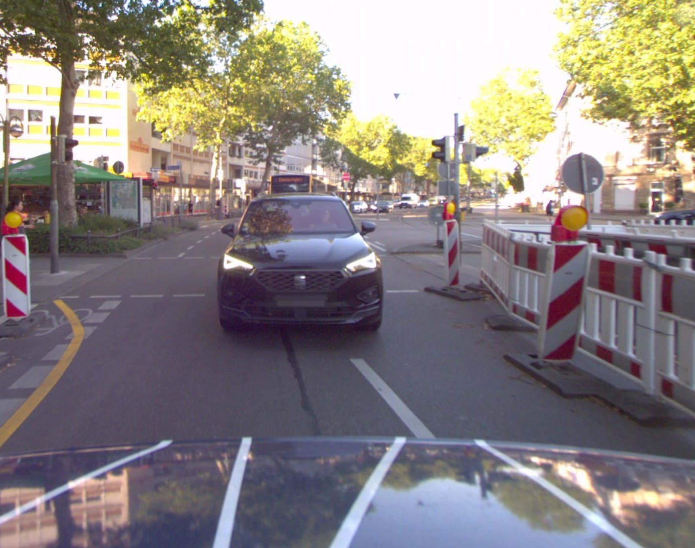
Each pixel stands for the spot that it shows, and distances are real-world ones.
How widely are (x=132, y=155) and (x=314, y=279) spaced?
32414mm

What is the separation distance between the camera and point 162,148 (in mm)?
37194

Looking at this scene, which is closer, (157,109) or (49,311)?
(49,311)

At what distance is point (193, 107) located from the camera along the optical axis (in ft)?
87.6

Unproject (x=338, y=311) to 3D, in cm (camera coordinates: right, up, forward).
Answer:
(-14, -35, 454)

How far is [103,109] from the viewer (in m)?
29.1

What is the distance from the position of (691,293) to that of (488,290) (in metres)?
4.14

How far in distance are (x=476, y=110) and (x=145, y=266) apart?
188ft

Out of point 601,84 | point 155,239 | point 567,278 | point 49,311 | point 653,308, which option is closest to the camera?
point 653,308

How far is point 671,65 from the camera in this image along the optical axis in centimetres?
2892

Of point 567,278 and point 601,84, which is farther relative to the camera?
point 601,84

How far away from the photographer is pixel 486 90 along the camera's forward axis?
6161cm

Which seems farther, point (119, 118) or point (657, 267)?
point (119, 118)

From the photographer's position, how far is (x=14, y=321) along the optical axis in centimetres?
489

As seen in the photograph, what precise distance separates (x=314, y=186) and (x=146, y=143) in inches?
683

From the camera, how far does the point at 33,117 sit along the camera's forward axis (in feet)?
89.0

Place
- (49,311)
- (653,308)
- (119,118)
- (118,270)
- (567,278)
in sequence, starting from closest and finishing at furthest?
(653,308)
(567,278)
(49,311)
(118,270)
(119,118)

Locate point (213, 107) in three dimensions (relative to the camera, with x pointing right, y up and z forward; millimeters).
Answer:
(-10514, 12795, 32685)

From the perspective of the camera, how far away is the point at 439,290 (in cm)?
881

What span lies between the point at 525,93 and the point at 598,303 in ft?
188

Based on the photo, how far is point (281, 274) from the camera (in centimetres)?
464

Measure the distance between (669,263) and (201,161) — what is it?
4672cm

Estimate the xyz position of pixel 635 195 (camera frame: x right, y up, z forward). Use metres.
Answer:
(25.38, 7.67, 48.16)
